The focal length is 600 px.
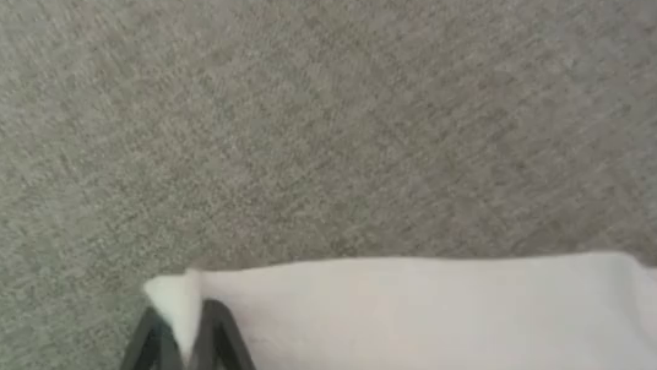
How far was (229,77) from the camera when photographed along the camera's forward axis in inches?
4.78

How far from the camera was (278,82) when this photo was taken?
0.12 meters

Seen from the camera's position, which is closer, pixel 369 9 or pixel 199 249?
pixel 199 249

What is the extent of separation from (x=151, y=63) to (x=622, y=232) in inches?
3.66

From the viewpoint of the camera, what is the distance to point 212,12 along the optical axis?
0.418 ft

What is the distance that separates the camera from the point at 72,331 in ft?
0.32

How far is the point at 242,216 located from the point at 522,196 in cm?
5.1

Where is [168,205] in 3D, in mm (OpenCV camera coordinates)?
(-30, 4, 110)

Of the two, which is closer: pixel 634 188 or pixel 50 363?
pixel 50 363

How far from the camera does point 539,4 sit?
134 millimetres

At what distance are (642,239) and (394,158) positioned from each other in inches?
1.78

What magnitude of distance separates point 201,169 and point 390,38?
47mm

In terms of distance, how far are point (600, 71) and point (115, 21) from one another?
97 mm

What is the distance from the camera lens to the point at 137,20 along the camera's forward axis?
12.5cm

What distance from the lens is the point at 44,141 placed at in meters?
0.11

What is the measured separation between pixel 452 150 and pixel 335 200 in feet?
0.08

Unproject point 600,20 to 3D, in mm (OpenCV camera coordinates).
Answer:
(53, -32, 134)

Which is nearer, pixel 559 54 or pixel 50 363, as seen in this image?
pixel 50 363

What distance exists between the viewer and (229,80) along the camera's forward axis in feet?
0.40

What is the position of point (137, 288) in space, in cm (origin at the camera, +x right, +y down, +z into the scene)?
(-3.4, 1.8, 10.3)

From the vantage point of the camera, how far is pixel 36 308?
3.92 inches
